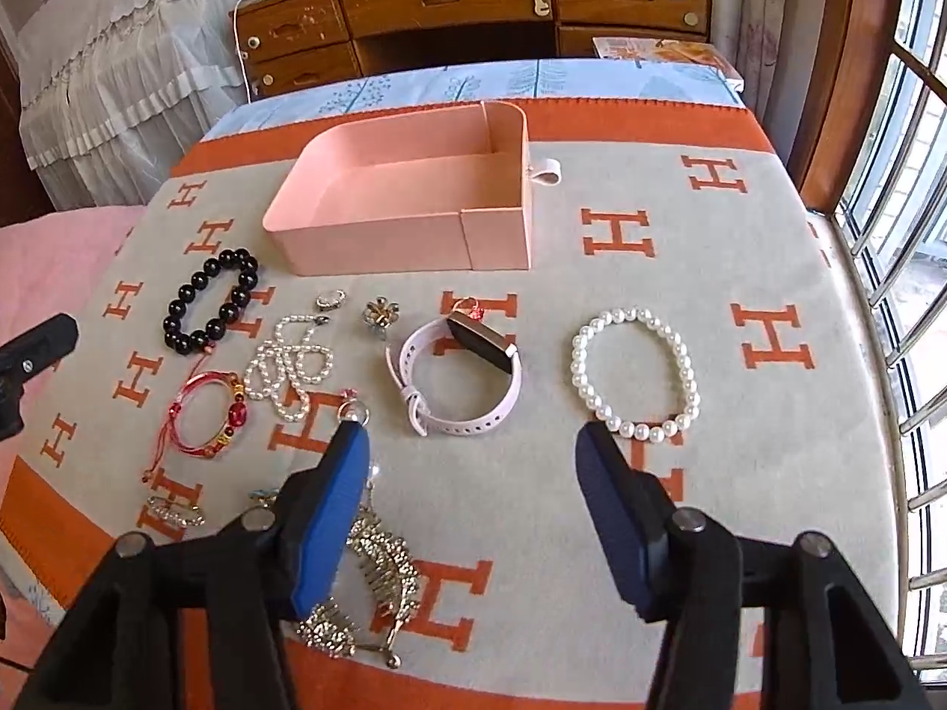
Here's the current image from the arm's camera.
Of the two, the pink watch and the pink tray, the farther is the pink tray.
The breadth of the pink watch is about 0.06m.
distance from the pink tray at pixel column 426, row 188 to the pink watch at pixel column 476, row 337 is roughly 0.16m
